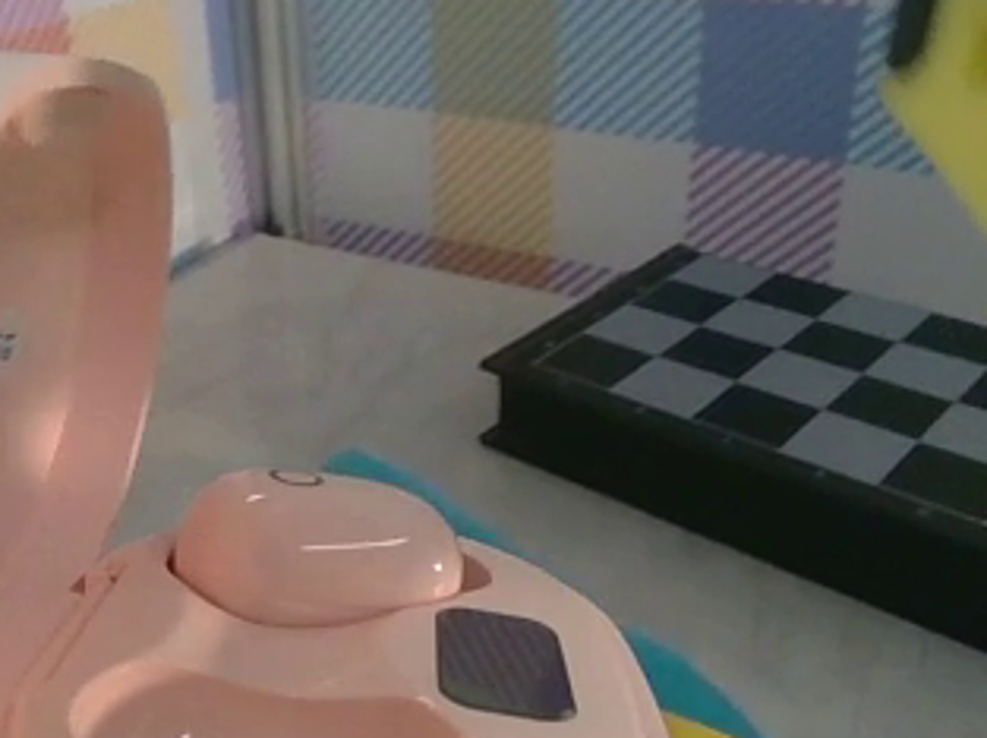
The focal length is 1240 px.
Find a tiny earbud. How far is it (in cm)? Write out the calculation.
Position in the image: (285, 550)
Opposite edges: (176, 539), (462, 563)
Apparent size = √((462 - 176)² + (563 - 539)²) = 287 px
Physical size ≈ 2.1 cm
Depth = focal length × physical size / apparent size = 1240 × 2.1 / 287 = 9.1 cm
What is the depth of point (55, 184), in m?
0.092
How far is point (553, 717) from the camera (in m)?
0.072
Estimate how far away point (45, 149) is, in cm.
8.6
